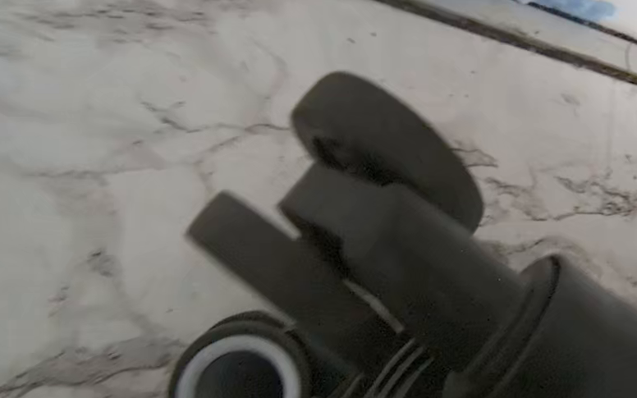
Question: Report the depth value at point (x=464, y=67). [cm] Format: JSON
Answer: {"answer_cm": 32.2}

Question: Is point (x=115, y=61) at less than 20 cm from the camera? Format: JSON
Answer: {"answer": false}

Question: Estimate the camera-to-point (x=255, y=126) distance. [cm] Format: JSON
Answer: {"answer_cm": 30.2}

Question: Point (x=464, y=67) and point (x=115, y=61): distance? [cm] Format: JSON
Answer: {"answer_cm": 17.5}

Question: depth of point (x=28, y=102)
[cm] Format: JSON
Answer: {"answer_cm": 29.3}

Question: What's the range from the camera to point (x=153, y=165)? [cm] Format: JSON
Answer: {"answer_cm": 29.4}

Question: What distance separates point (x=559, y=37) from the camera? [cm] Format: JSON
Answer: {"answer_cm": 33.3}

